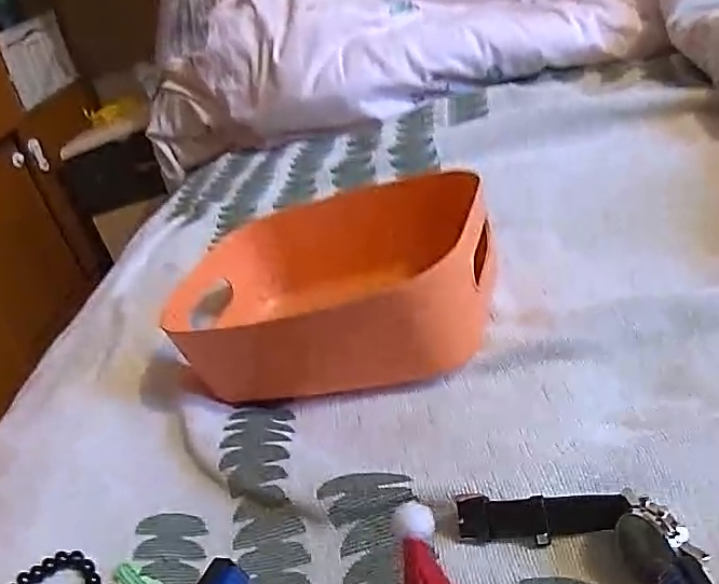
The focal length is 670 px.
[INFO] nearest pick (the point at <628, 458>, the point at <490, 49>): point at <628, 458>
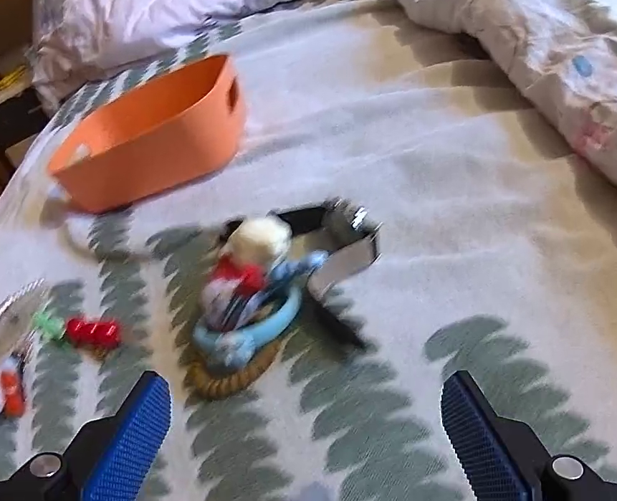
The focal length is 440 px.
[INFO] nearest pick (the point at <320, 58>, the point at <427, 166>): point at <427, 166>
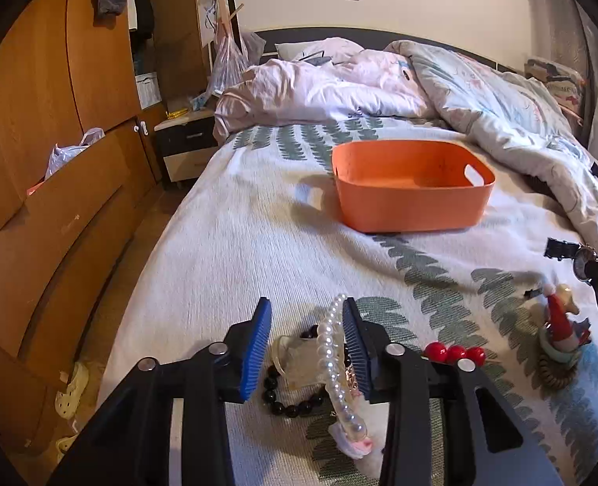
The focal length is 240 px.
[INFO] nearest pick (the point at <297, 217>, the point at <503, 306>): point at <503, 306>
